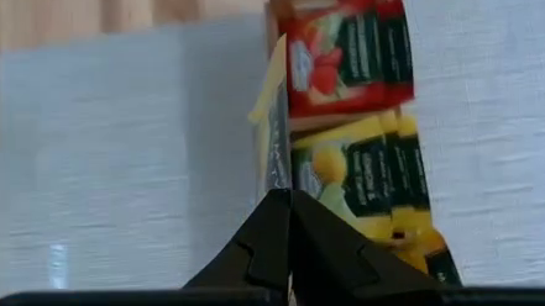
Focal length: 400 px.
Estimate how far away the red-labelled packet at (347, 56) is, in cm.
24.9
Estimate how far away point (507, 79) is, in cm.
29.1
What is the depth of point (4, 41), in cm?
33.2
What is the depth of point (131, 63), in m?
0.319
